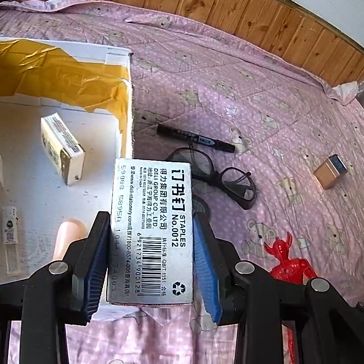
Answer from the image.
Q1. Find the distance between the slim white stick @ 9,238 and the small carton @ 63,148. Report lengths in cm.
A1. 11.8 cm

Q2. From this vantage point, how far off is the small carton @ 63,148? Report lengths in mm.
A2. 280 mm

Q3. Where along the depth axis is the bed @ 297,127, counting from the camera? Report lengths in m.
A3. 0.538 m

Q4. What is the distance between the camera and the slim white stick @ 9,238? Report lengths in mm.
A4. 236 mm

